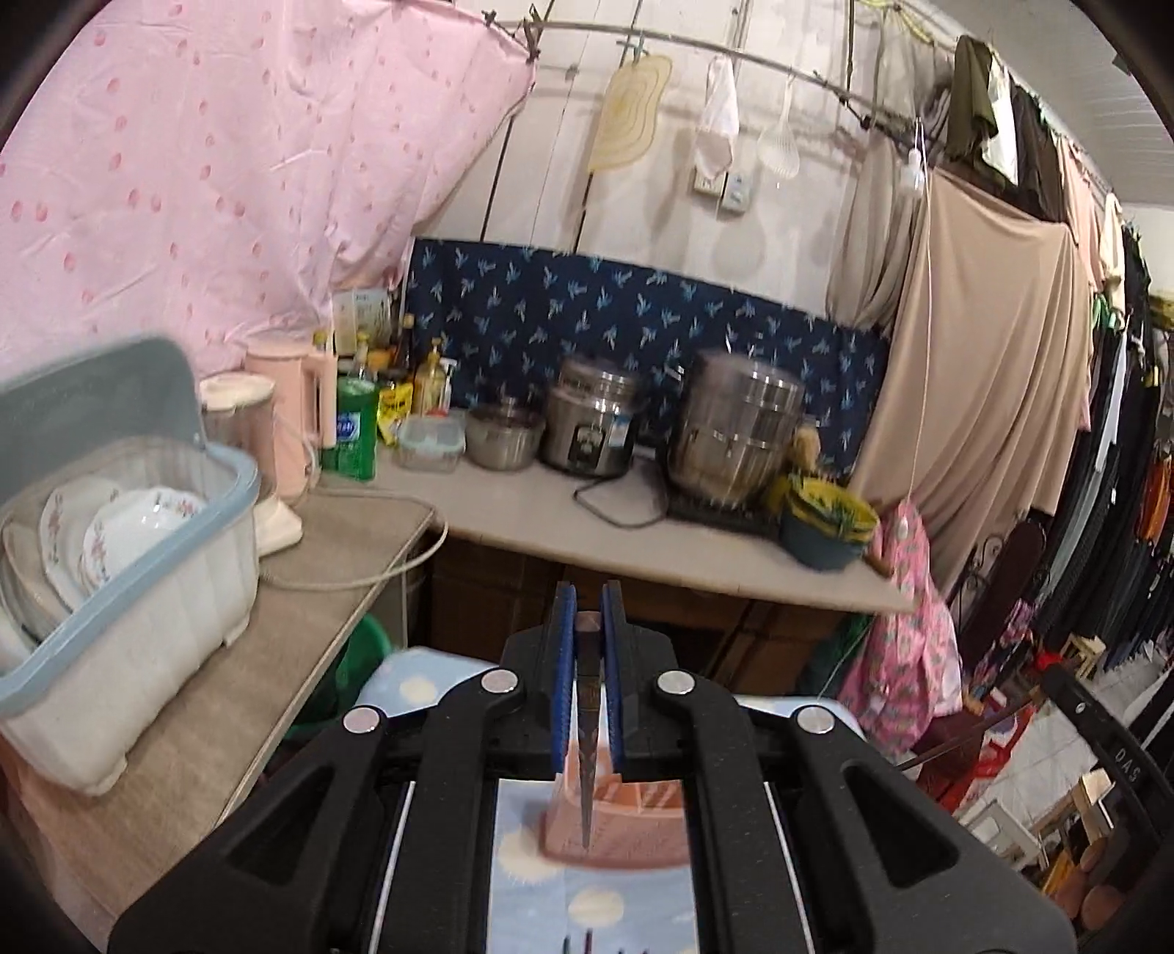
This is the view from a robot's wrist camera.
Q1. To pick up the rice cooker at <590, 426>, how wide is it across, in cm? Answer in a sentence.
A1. The real width of the rice cooker at <590, 426> is roughly 21.0 cm.

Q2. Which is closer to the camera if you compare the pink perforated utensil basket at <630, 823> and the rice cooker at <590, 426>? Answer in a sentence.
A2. Between the rice cooker at <590, 426> and the pink perforated utensil basket at <630, 823>, the nearer to the camera turns out to be the pink perforated utensil basket.

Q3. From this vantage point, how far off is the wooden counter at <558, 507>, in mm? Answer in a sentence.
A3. Measured from the camera, the wooden counter at <558, 507> is 918 mm away.

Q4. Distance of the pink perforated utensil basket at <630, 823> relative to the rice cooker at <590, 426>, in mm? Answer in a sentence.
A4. The pink perforated utensil basket at <630, 823> lies at a distance from the rice cooker at <590, 426> of about 830 mm.

